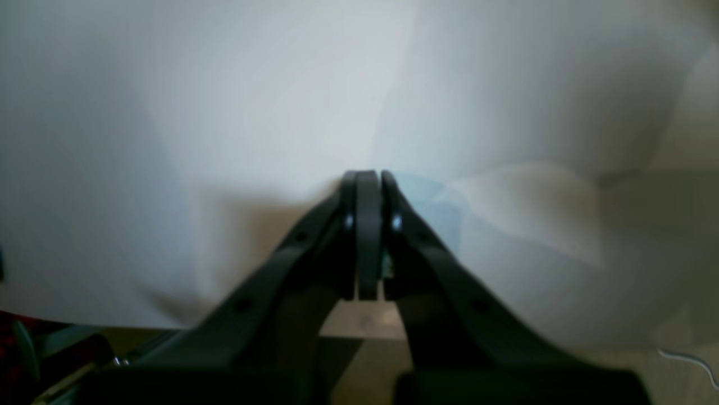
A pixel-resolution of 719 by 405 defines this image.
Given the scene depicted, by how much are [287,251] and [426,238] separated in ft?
0.125

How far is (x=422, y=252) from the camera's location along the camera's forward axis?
0.079 metres

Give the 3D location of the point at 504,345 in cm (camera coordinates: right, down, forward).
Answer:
(2.5, 2.5, 5.4)

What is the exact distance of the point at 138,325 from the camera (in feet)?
0.946

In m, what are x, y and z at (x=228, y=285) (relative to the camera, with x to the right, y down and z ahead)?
(-0.091, 0.053, 0.203)

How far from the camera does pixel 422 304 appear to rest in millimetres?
79

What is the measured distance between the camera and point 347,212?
0.099m

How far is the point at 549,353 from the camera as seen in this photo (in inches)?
2.08

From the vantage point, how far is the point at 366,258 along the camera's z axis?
0.321ft

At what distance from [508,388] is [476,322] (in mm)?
20

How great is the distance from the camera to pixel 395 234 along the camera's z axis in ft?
0.303

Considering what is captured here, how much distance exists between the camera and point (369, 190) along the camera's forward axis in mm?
104

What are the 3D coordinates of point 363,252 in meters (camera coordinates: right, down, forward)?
(-0.001, 0.015, 0.097)

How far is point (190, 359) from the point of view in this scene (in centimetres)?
5.0
